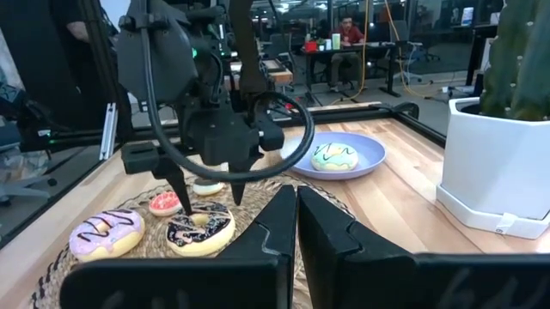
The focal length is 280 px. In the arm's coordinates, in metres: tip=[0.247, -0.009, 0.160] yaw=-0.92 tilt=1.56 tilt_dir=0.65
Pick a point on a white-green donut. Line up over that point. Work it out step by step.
White-green donut: pixel (333, 157)
Where the gripper would land: below the picture
Error right in the picture ~ 0.080 m
Error up in the picture ~ 0.353 m
Picture right, in the arm's axes = (cos(yaw), sin(yaw)) = (cos(-0.92), sin(-0.92)) = (0.606, -0.796)
Picture up, in the arm's axes = (-sin(yaw), cos(yaw)) = (0.796, 0.606)
Move = error right * picture right + error up * picture up = 0.080 * (0.606, -0.796) + 0.353 * (0.796, 0.606) = (0.329, 0.150) m
Goal = tip + move = (0.247, -0.009) + (0.329, 0.150) = (0.576, 0.141) m
Distance to move = sqrt(0.329**2 + 0.150**2) = 0.362 m
Lined up before the move (within 0.02 m)? 0.362 >= 0.02, so no
